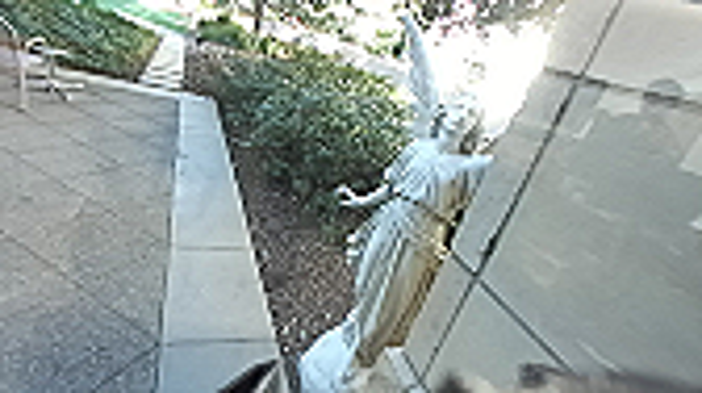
Distance of the white statue seen at (399, 252) from camera < 70 cm? Reply YES or NO.
Answer: NO
Seen from the camera, which is farther off, the point at (679, 303) or the point at (27, 361)?
Answer: point at (27, 361)
Measure the straight-line distance from the point at (679, 303) to the white statue seen at (399, 252). Give it in centimeters. Just the number.
Answer: 79.0
distance from camera to the point at (578, 73) in centimeters? Just the number.
Answer: 61.1
In the actual world, the point at (670, 269) is how far from the point at (302, 357) in centimeters? Just the number.
Answer: 137.7
